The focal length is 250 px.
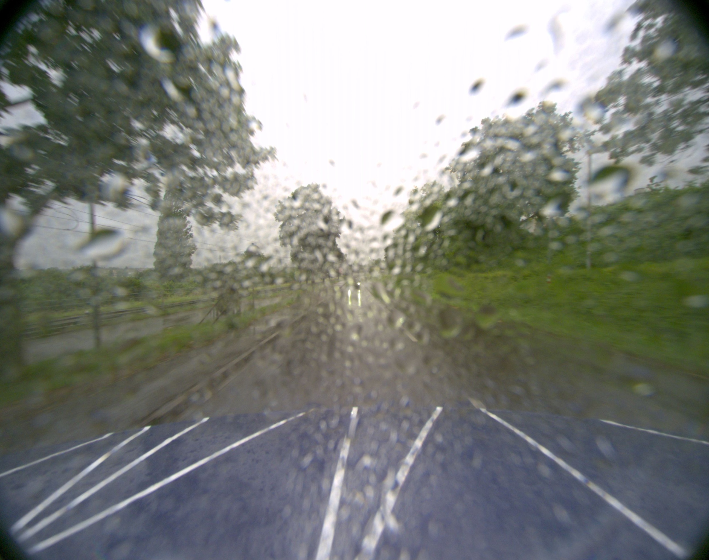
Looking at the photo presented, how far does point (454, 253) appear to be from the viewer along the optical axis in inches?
1284

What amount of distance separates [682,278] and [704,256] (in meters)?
6.39

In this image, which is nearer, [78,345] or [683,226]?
[78,345]

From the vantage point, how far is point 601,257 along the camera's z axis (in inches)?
530

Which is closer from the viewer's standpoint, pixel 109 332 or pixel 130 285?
pixel 109 332

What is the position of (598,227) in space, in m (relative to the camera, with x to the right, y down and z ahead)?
(15.81, -3.57, 16.24)

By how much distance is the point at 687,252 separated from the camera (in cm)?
998

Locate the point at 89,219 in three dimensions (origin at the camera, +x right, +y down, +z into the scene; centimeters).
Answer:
(-744, -175, 695)

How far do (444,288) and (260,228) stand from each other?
1299cm

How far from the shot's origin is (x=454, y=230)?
24854 mm

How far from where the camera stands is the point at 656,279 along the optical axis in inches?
270

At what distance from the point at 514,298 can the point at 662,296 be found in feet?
12.6

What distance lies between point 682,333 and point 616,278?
437 cm

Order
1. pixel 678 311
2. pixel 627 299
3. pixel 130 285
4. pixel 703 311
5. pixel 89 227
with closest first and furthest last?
1. pixel 703 311
2. pixel 678 311
3. pixel 627 299
4. pixel 89 227
5. pixel 130 285

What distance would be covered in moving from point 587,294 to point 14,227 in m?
12.5

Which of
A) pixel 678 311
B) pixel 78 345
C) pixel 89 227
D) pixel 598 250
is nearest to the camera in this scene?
pixel 678 311

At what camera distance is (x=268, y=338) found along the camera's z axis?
23.0 feet

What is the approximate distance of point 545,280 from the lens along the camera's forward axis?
10050 mm

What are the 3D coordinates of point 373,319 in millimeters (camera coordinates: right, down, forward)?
(709, 1456, 9829)

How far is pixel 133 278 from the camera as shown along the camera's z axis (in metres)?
34.7

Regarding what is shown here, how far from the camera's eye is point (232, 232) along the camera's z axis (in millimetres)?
7874

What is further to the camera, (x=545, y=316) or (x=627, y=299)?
(x=545, y=316)

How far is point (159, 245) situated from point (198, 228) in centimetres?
9403
